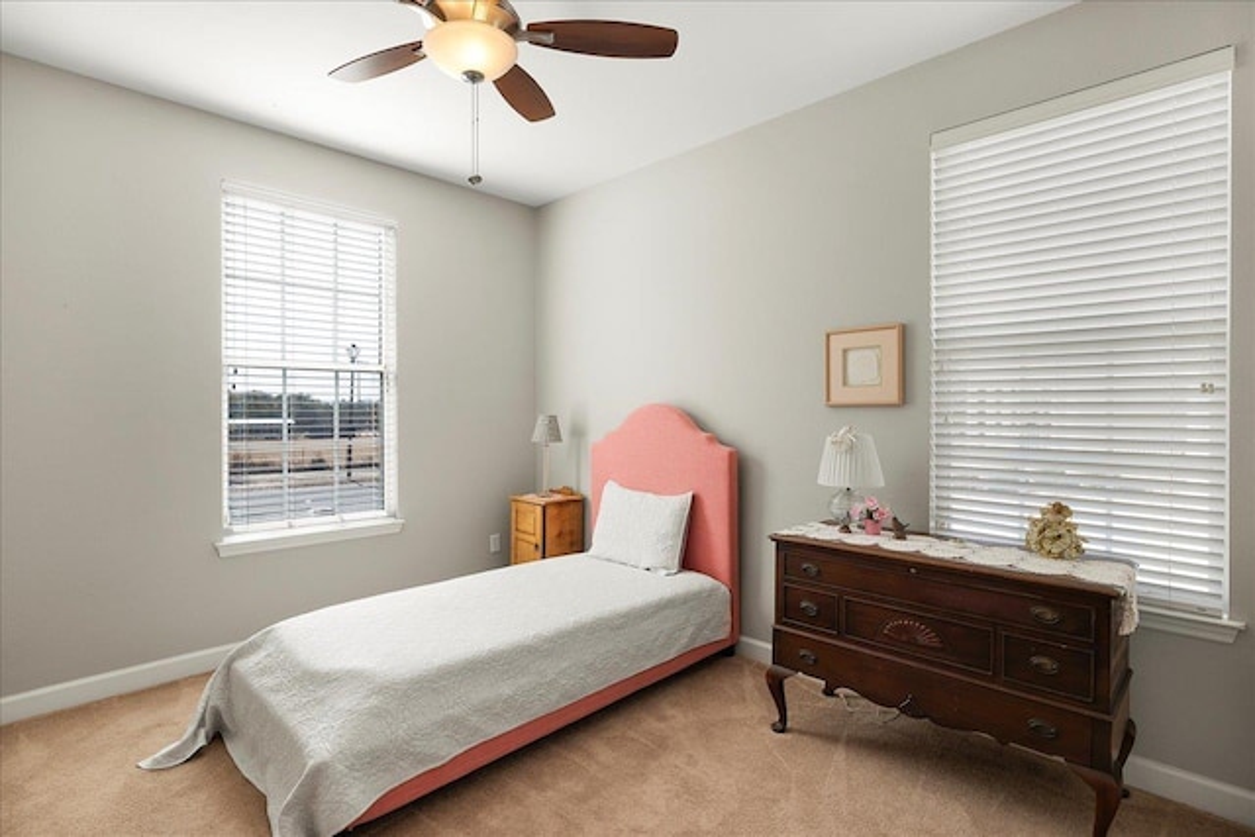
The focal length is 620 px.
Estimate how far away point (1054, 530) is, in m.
2.115
